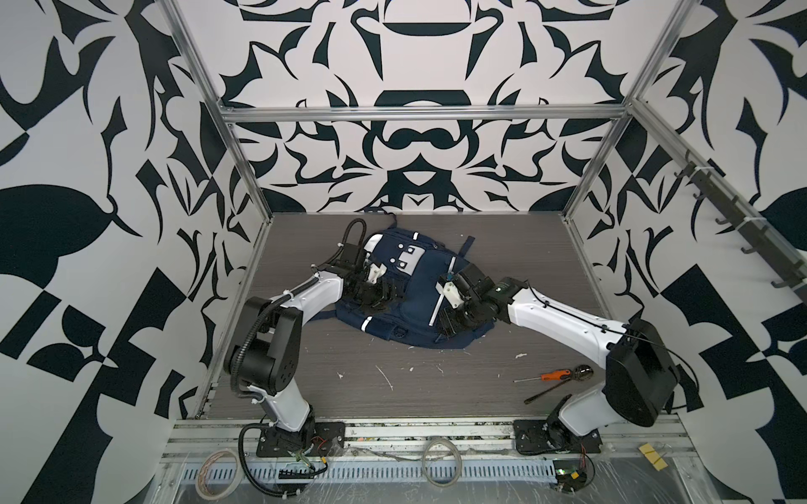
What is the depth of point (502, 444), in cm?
75.2
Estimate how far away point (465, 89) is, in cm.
92.2
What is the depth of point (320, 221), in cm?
126.2
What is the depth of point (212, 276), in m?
0.945
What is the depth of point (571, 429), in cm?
63.2
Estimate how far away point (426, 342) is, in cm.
86.9
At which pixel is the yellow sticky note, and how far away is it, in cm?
(652, 456), 72.1 cm
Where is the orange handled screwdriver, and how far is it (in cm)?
(548, 376), 83.5 cm
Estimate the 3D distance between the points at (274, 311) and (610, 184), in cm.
108.2
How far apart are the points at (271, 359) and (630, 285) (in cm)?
99.5
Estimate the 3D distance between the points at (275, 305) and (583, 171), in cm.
112.6
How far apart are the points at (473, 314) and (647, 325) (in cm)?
31.9
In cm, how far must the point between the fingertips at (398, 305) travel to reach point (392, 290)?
9.2
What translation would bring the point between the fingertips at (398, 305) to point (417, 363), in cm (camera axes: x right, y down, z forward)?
5.2, 15.8, -1.9
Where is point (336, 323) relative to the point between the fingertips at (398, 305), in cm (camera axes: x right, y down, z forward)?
-18.2, 6.0, 3.2
